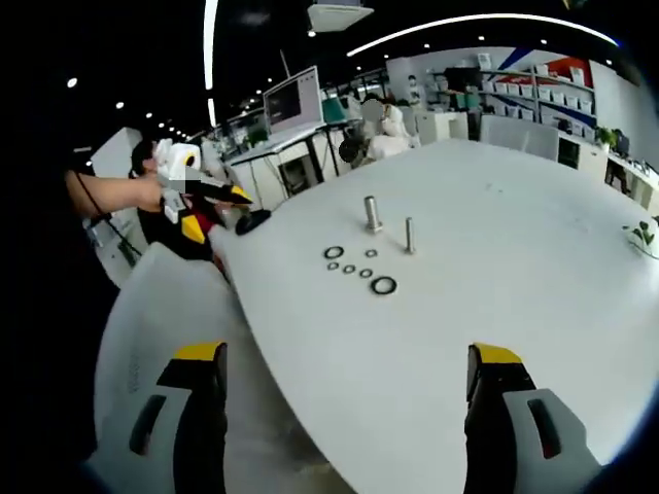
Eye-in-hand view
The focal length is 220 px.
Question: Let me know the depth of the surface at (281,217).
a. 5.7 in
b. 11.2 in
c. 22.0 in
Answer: c

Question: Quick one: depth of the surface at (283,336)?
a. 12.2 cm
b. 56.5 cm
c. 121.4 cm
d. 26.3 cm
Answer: d

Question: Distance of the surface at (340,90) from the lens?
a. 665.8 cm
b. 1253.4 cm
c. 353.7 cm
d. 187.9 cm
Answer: c

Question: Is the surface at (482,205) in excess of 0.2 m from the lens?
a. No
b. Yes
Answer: b

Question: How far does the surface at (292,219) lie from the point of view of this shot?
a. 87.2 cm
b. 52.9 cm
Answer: b

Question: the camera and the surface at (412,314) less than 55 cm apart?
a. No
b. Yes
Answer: b

